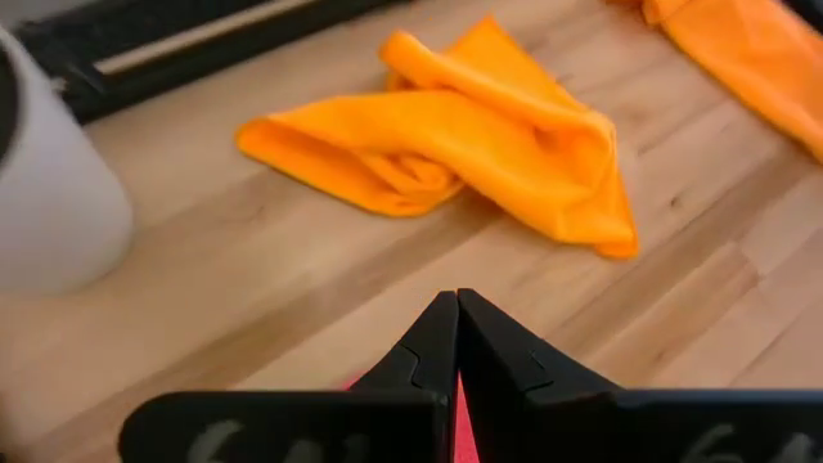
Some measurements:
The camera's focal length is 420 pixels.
Input: Left or right of the gripper: the white pot near 53,193?
Output: Left.
Input: Vertically, in the tool's frame, how far is it from the tool tip's line to the white pot near 53,193? (Unit: m)
Output: 0.007 metres up.
Input: Tell me the distance from the viewpoint to the white pot near 53,193. (Unit: m)
Output: 0.196 metres.
